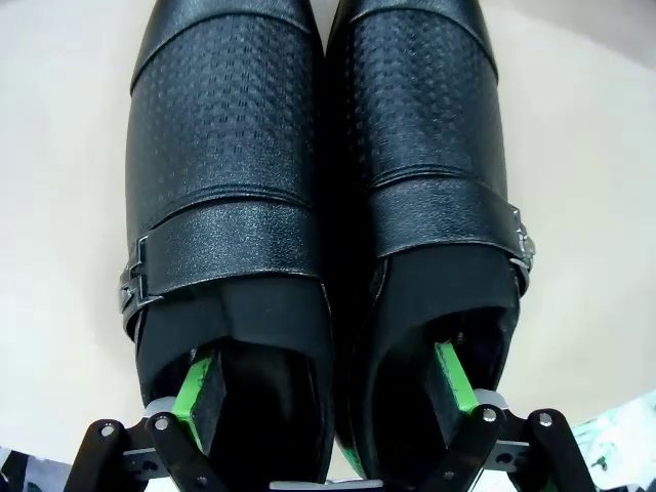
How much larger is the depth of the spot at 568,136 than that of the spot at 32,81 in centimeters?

approximately 5.2cm

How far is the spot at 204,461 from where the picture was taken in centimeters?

approximately 7.6cm

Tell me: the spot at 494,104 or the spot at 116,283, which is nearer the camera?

the spot at 494,104

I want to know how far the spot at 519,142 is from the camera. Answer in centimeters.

approximately 19.4cm

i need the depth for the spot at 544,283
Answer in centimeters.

approximately 22.3cm

